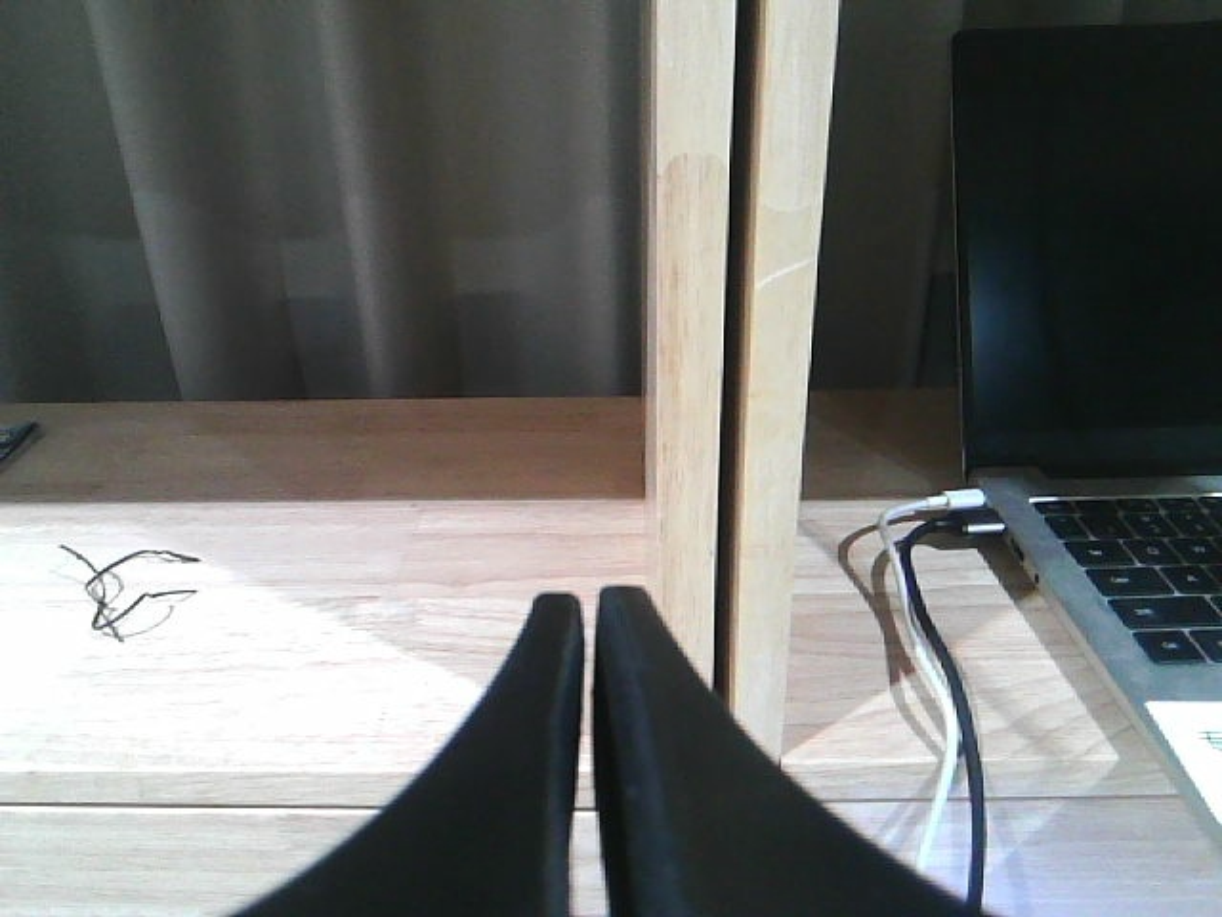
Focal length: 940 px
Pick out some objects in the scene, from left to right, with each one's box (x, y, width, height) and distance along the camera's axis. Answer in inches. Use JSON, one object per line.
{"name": "gray curtain", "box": [0, 0, 640, 401], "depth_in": 24.2}
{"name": "black cable", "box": [59, 544, 140, 98], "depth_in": 15.6}
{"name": "wooden post", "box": [643, 0, 92, 676], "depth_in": 8.6}
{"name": "wooden post", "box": [722, 0, 116, 755], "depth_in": 9.0}
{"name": "gray curtain", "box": [811, 0, 411, 388], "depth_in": 24.4}
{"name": "white cable", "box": [876, 489, 109, 380], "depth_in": 17.2}
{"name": "silver laptop", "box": [953, 23, 269, 818], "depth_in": 18.1}

